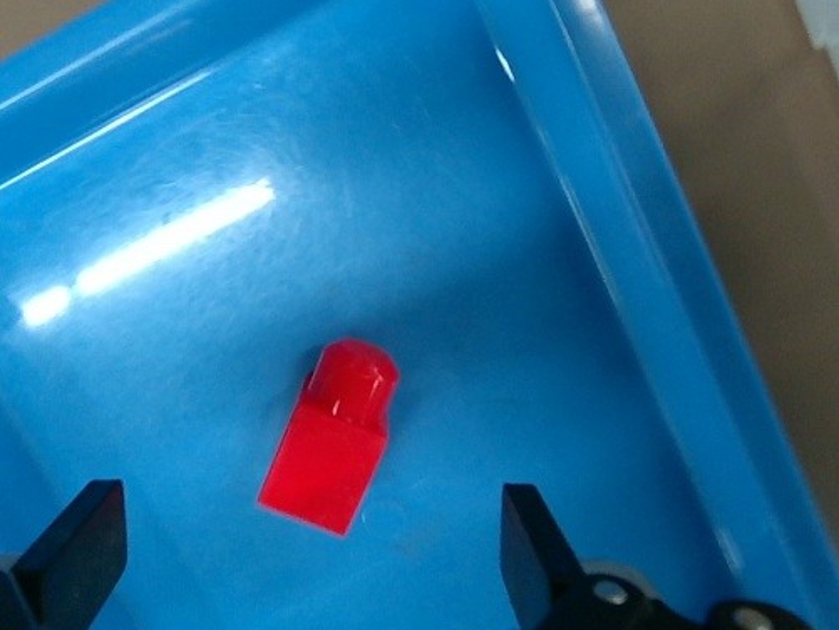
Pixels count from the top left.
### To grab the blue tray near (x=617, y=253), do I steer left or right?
right

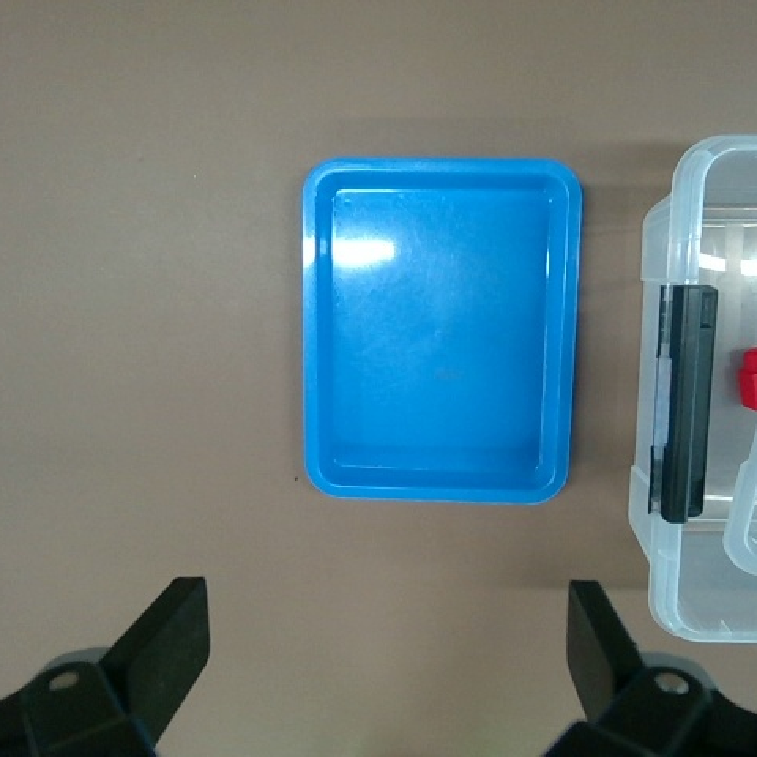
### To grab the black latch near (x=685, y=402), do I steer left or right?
right

